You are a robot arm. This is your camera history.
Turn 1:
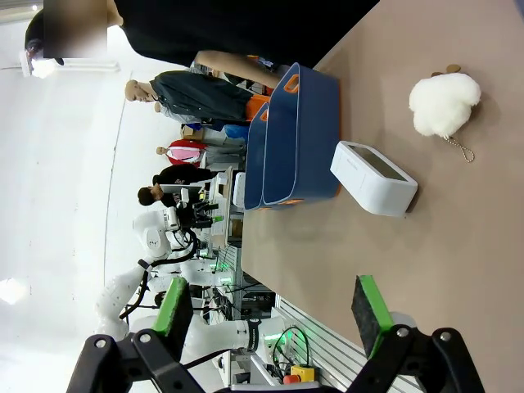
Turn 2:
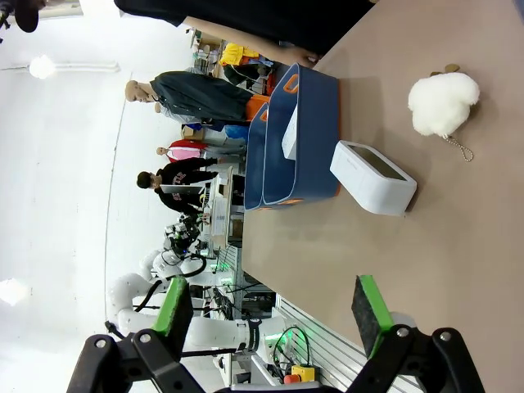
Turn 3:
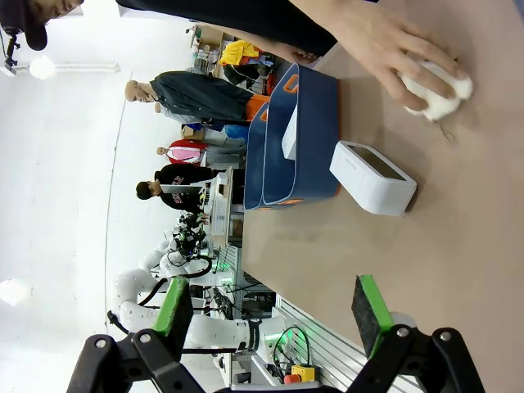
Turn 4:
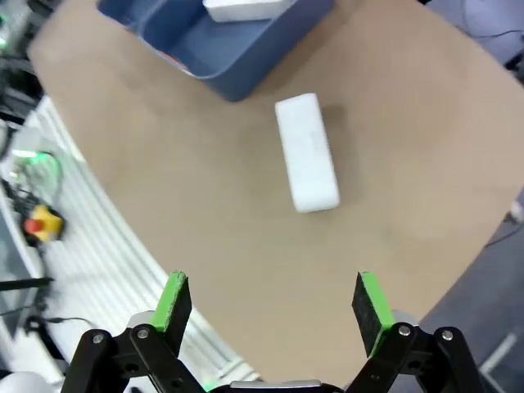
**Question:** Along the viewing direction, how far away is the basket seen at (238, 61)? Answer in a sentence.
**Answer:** In camera coordinates, the basket seen at (238, 61) has a depth of 0.33 meters.

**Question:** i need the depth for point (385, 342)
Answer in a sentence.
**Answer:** The picture puts point (385, 342) at a depth of 0.09 meters.

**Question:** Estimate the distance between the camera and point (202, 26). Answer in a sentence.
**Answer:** In this image, the depth of point (202, 26) is roughly 0.44 meters.

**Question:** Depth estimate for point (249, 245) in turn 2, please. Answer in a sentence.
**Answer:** The range from the camera to point (249, 245) in turn 2 is 1.19 meters.

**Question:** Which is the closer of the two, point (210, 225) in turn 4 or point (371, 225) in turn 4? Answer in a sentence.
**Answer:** Comparing point (210, 225) in turn 4 and point (371, 225) in turn 4, the smaller distance from the camera belongs to point (371, 225) in turn 4.

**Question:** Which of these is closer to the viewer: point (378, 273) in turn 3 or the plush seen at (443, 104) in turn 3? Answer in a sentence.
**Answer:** For point (378, 273) in turn 3 versus the plush seen at (443, 104) in turn 3, closer to the camera is the plush seen at (443, 104) in turn 3.

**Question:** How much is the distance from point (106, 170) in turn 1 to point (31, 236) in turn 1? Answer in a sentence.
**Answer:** distance from point (106, 170) in turn 1 to point (31, 236) in turn 1 is roughly 1.66 meters

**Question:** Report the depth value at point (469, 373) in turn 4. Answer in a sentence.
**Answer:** The scene depth at point (469, 373) in turn 4 is 0.07 meters.

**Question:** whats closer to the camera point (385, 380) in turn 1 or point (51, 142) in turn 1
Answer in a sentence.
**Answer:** Between point (385, 380) in turn 1 and point (51, 142) in turn 1, the one closer to the camera is point (385, 380) in turn 1.

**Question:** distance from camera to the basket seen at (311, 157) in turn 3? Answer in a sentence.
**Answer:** Along the camera's viewing axis, the basket seen at (311, 157) in turn 3 is 0.52 meters out.

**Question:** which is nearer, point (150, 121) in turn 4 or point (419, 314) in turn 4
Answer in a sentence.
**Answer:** Measured from the camera, the closer of point (150, 121) in turn 4 and point (419, 314) in turn 4 is point (419, 314) in turn 4.

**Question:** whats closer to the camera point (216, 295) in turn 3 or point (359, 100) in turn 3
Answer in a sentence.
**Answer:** Between point (359, 100) in turn 3 and point (216, 295) in turn 3, the nearer to the camera turns out to be point (359, 100) in turn 3.

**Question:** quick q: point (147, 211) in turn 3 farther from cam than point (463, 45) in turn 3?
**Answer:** yes

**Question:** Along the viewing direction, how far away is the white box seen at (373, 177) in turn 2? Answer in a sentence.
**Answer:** The white box seen at (373, 177) in turn 2 sits 0.33 meters from the camera.

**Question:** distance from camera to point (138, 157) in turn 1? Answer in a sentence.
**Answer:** The depth of point (138, 157) in turn 1 is 4.22 meters.

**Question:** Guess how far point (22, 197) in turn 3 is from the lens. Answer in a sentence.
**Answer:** The camera sees point (22, 197) in turn 3 at a depth of 3.52 meters.

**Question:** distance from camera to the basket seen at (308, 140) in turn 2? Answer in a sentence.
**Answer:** Measured from the camera, the basket seen at (308, 140) in turn 2 is 0.51 meters away.

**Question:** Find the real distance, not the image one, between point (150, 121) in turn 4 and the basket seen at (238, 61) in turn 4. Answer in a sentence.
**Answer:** Measured in 3D, the distance from point (150, 121) in turn 4 to the basket seen at (238, 61) in turn 4 is 0.21 meters.

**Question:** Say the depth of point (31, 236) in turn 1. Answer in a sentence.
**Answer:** Point (31, 236) in turn 1 is at a depth of 3.56 meters.

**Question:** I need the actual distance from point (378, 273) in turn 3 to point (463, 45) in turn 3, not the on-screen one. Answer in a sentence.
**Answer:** The actual distance between point (378, 273) in turn 3 and point (463, 45) in turn 3 is close to 0.33 meters.

